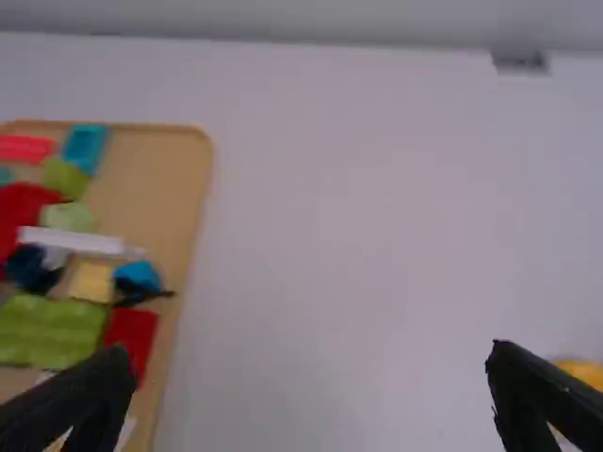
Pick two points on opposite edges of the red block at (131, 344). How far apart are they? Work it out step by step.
Actual size ≈ 4.0 cm
Opposite edges: (104, 338), (152, 349)
Size in pixels = sqrt((152 - 104)^2 + (349 - 338)^2) = 49 px
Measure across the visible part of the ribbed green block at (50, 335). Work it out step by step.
Actual size ≈ 5.7 cm
Opposite edges: (47, 369), (55, 300)
Size in pixels = sqrt((55 - 47)^2 + (369 - 300)^2) = 69 px
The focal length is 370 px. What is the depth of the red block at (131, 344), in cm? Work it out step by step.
Depth = focal length * actual size / size in pixels = 370 * 4.0 / 49 = 30.2 cm
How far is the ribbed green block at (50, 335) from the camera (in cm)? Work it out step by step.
Depth = focal length * actual size / size in pixels = 370 * 5.7 / 69 = 30.6 cm
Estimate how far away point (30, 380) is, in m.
0.316
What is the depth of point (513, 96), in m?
0.428
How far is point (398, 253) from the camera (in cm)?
35.5
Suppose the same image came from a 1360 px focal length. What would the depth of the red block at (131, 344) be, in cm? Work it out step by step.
Depth = focal length * actual size / size in pixels = 1360 * 4.0 / 49 = 111.0 cm
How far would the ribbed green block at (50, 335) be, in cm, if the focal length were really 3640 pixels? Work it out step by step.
Depth = focal length * actual size / size in pixels = 3640 * 5.7 / 69 = 300.7 cm
